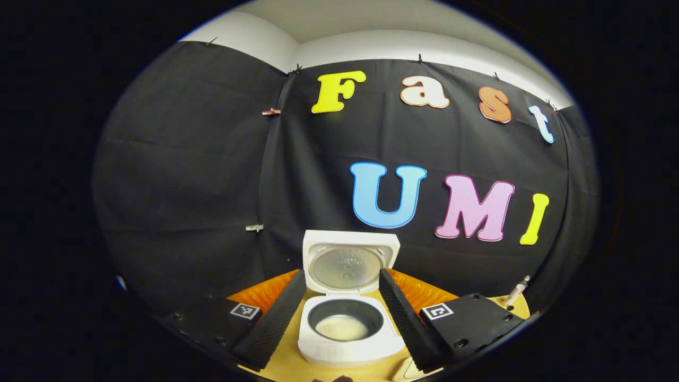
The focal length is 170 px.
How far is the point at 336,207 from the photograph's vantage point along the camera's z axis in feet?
2.55

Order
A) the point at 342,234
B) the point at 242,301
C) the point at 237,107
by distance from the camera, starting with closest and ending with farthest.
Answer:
the point at 242,301 → the point at 342,234 → the point at 237,107

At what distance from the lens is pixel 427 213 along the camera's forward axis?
0.63m

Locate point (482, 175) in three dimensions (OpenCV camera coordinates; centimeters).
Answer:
(60.2, -9.4, 52.8)

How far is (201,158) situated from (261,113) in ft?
1.45

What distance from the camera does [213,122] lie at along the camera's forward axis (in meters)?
0.54

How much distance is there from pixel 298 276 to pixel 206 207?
70.3cm

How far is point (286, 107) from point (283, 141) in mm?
259

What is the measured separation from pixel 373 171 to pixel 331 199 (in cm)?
24.2

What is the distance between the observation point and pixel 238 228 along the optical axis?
726 mm

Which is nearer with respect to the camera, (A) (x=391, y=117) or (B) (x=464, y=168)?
(B) (x=464, y=168)

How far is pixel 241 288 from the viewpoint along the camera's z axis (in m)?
0.69

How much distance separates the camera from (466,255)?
1.759ft

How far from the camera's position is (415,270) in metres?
0.63

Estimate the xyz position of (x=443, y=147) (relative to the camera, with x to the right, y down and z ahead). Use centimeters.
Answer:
(43.6, -22.8, 59.6)

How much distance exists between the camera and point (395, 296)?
95 mm

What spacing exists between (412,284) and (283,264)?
36.02 inches

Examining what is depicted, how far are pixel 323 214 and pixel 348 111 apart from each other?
0.58m

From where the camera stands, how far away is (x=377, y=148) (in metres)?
0.70

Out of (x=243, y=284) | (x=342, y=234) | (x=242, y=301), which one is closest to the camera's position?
(x=242, y=301)

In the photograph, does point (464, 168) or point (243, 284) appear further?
point (243, 284)

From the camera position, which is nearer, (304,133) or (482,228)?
(482,228)

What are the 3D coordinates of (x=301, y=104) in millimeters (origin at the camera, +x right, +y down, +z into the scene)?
(-221, -583, 825)
